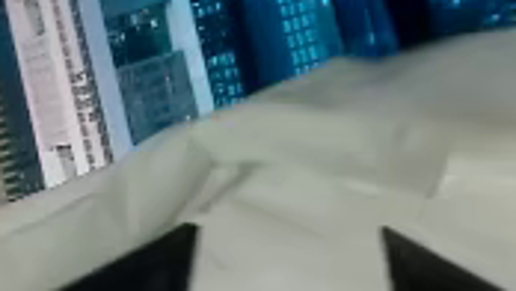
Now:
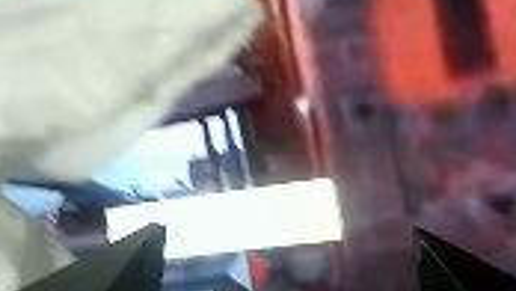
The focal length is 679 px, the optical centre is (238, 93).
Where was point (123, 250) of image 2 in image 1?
on the gripper
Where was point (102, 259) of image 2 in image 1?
on the gripper
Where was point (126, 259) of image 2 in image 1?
on the gripper
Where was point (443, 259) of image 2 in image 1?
on the gripper
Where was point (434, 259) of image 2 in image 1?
on the gripper
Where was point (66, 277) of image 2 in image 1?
on the gripper
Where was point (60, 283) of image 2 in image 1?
on the gripper
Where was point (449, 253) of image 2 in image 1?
on the gripper
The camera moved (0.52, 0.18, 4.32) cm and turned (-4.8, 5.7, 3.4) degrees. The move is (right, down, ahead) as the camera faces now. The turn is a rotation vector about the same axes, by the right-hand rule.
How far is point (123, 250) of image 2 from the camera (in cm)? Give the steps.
In image 1: it moves with the camera, so can't triangulate
Depth by eye ≈ 14.1 cm
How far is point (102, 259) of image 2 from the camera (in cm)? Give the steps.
In image 1: it moves with the camera, so can't triangulate
Depth by eye ≈ 13.5 cm
